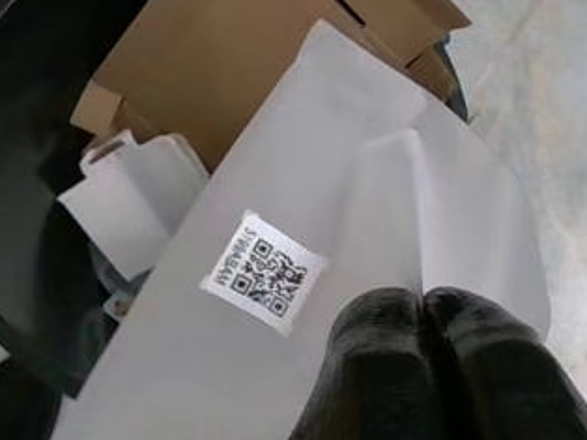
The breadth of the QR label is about 1.7 cm.
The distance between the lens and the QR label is 13.4 cm.
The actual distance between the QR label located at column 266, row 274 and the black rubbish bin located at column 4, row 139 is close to 36.7 cm.
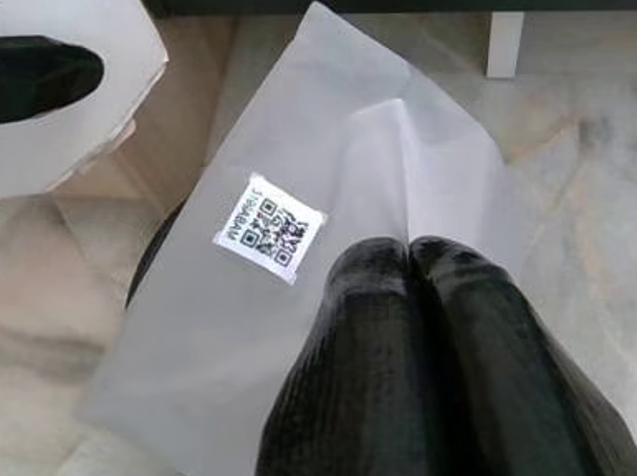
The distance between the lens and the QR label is 12.8 cm.
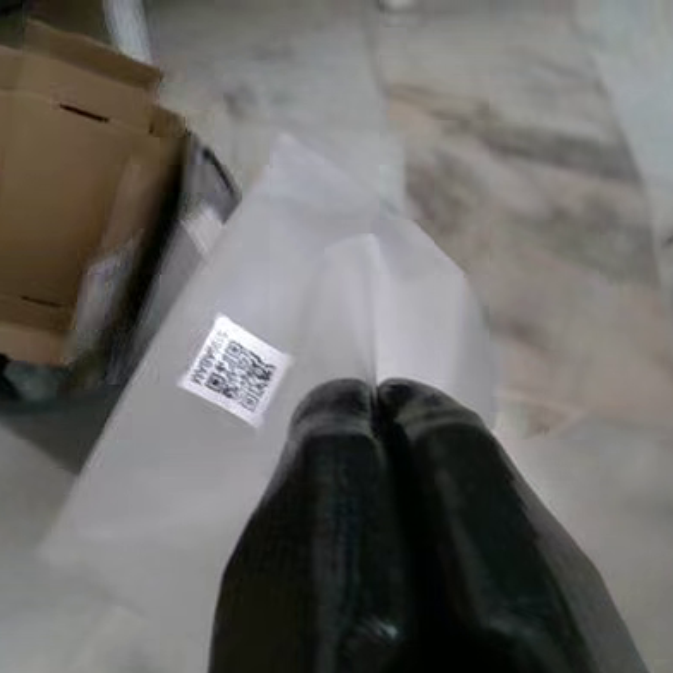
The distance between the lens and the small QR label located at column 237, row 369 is 12.8 cm.
